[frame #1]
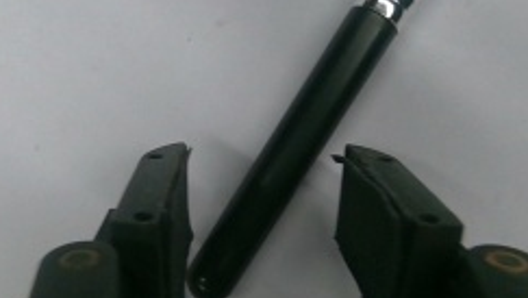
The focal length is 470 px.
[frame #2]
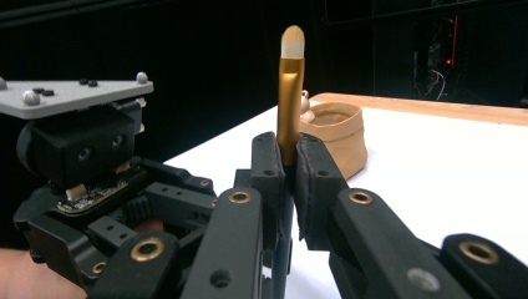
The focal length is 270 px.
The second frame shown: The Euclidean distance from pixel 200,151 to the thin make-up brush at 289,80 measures 43 cm.
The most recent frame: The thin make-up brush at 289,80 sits 9 cm from the camera.
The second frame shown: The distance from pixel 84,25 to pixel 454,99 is 192 cm.
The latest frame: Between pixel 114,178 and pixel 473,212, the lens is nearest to pixel 114,178.
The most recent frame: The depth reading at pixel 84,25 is 81 cm.
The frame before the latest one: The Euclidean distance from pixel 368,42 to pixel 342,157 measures 3 cm.
